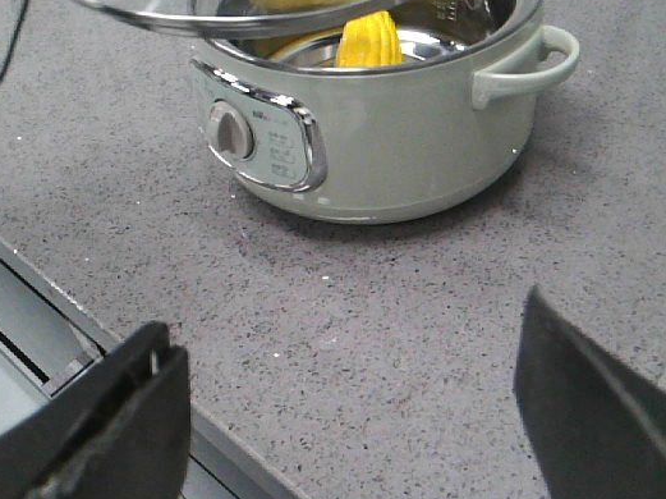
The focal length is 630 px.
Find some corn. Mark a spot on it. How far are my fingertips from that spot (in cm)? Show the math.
Where the fingertips would meet: at (352, 362), depth ~ 11.7 cm
Corn: at (370, 44), depth ~ 46.2 cm
Ahead = object depth - fingertip depth = 46.2 - 11.7 = 34.5 cm
Right of the fingertips ~ 2.2 cm
Down from the fingertips ~ -13.9 cm
Distance = sqrt(ahead**2 + right**2 + down**2) = sqrt(34.5**2 + 2.2**2 + (-13.9)**2) = 37.3 cm
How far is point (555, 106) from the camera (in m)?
0.535
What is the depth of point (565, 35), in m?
0.377
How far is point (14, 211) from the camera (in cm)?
48.7
